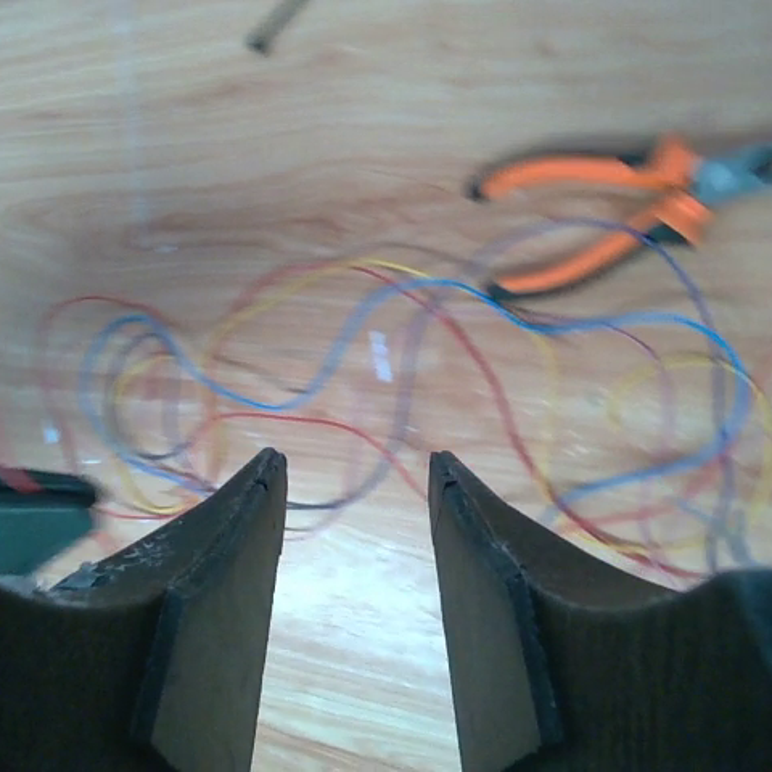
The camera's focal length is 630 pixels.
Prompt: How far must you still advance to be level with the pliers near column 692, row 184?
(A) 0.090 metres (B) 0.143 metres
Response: B

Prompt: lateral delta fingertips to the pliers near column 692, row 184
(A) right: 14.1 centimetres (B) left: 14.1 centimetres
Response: A

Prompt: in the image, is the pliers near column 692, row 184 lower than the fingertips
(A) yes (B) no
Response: B

